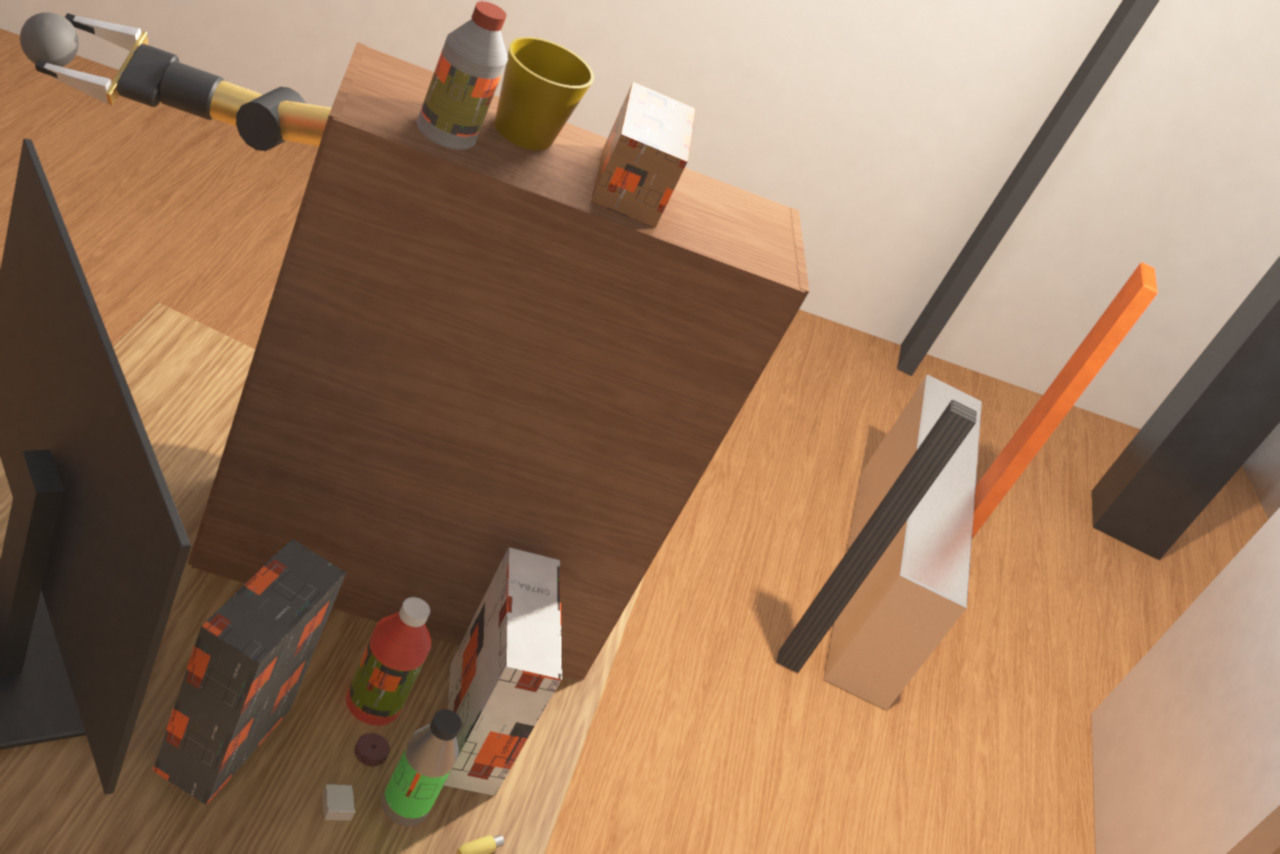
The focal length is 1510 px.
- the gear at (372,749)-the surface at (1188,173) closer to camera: the gear at (372,749)
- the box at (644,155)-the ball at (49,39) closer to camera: the box
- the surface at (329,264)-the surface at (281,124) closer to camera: the surface at (329,264)
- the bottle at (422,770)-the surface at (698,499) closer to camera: the bottle at (422,770)
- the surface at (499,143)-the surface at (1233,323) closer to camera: the surface at (499,143)
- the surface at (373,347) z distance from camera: 1.55 m
